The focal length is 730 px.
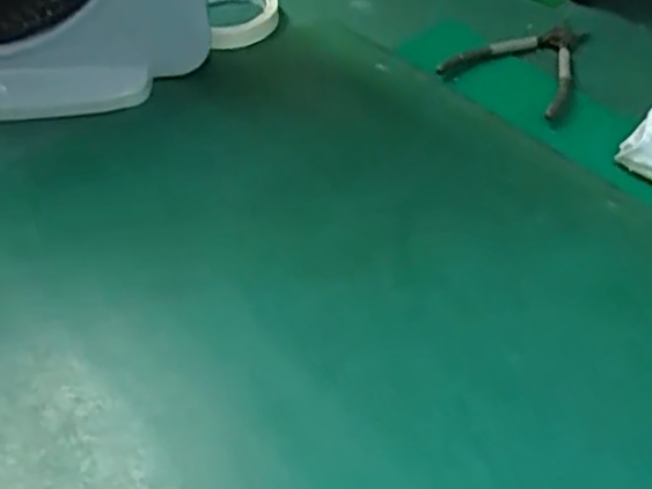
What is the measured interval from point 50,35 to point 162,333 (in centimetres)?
26.9

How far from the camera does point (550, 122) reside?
1.911 ft

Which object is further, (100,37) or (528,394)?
(100,37)

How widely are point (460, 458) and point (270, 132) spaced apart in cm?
32.0

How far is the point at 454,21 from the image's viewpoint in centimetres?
70.5

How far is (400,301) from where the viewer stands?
489mm

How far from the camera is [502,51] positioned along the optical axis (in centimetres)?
64.7

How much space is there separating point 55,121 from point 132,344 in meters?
0.232

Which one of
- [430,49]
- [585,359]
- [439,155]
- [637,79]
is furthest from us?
[430,49]

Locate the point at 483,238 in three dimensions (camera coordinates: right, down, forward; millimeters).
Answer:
(110, -4, 514)

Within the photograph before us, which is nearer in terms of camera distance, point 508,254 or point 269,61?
point 508,254

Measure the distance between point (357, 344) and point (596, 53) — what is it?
0.371 meters

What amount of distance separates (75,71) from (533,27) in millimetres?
407

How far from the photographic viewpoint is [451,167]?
0.554 m

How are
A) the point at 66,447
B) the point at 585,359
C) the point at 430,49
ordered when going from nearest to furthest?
the point at 66,447 < the point at 585,359 < the point at 430,49

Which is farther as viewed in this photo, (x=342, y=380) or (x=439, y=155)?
(x=439, y=155)

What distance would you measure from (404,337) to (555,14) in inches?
15.56

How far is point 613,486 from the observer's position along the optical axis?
1.284ft

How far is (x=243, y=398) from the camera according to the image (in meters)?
0.435

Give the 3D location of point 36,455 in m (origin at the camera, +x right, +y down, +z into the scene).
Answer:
(-0.158, 0.116, 0.395)

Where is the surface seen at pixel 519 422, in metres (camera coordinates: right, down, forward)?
(0.113, 0.104, 0.422)

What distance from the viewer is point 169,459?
0.397 m

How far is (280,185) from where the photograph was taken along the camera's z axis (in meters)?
0.574
